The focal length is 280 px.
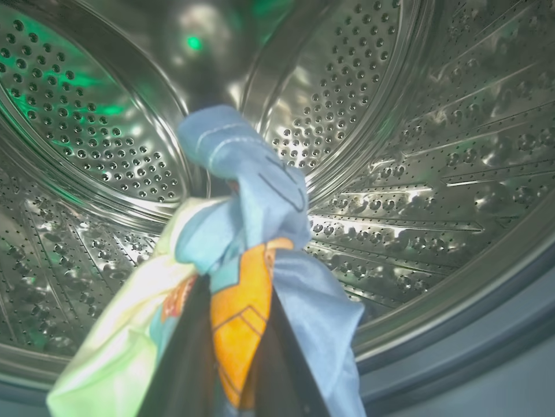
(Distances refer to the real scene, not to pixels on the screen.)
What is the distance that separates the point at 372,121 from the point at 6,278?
0.446 meters

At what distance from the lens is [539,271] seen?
13.8 cm

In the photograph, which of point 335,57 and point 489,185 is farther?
point 335,57

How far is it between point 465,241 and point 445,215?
0.034 metres

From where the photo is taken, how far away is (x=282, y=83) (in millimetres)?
340

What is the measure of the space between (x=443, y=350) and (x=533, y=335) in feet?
0.128

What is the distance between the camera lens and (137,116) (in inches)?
12.72

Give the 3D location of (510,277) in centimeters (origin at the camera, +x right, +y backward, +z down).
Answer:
(11.4, -14.7, 3.4)

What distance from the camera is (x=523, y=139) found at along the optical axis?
0.855 ft

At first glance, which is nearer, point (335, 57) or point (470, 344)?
point (470, 344)

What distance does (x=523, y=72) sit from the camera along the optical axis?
0.266 metres

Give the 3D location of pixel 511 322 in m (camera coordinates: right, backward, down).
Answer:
(0.108, -0.137, 0.053)

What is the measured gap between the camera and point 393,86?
378mm

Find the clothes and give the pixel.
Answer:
[247, 191]

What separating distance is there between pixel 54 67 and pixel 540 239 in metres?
0.425

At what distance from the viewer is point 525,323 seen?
13.2 centimetres

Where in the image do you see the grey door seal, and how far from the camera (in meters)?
(507, 330), 0.136 meters

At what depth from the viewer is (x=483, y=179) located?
0.918 ft
